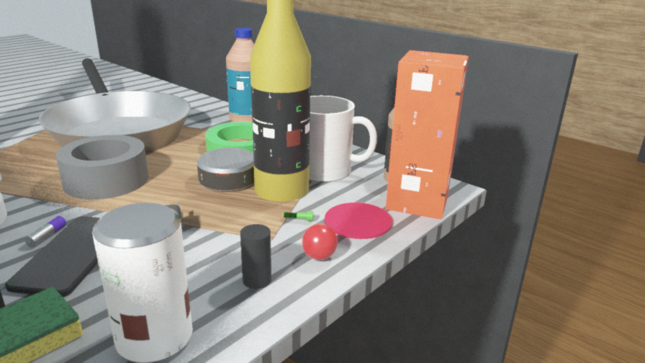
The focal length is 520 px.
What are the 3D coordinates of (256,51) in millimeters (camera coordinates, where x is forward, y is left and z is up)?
(624, 79, 157)

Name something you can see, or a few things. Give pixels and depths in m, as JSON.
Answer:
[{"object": "box", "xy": [425, 132], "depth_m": 0.623}, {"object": "coaster", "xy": [358, 220], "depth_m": 0.649}, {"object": "battery", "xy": [44, 231], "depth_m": 0.593}, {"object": "ball", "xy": [319, 242], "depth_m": 0.554}]

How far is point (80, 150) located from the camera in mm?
730

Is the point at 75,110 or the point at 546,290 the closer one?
the point at 75,110

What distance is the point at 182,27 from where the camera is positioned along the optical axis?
1507mm

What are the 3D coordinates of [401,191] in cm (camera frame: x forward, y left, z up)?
(66.6, -10.1, -1.3)

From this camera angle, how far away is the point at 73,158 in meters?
0.685

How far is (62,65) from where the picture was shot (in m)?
1.321

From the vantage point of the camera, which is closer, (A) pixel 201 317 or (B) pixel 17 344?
(B) pixel 17 344

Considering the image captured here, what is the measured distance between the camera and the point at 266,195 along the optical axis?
2.280 ft

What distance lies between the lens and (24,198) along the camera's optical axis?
0.687 m

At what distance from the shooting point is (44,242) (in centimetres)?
59.4

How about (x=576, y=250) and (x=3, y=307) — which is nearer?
(x=3, y=307)

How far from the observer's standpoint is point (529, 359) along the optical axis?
1.713 metres

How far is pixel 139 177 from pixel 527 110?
0.656m

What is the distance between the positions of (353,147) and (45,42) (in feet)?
3.907

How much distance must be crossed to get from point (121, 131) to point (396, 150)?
20.21 inches

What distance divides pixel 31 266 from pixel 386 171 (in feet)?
1.525
